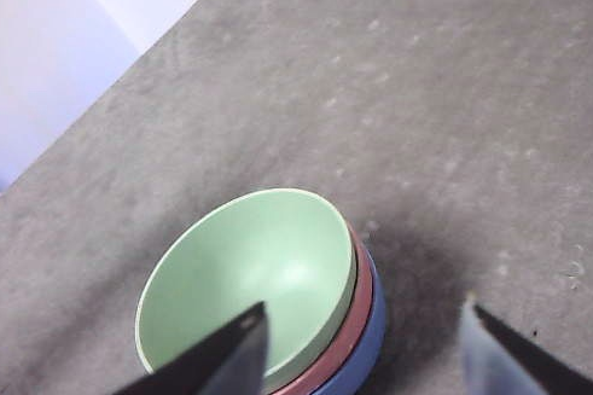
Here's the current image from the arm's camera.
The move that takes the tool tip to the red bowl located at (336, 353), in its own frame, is 2 centimeters to the left, 12 centimeters down and 15 centimeters forward.
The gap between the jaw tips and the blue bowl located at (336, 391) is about 23 centimeters.
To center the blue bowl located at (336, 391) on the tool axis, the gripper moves 2 centimeters to the left and 16 centimeters down.
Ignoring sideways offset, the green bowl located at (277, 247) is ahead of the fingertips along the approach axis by 27 centimeters.
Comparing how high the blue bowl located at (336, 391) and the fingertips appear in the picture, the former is lower.
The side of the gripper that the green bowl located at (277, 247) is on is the left.
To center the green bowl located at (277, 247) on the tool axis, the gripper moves 7 centimeters to the left and 11 centimeters down.
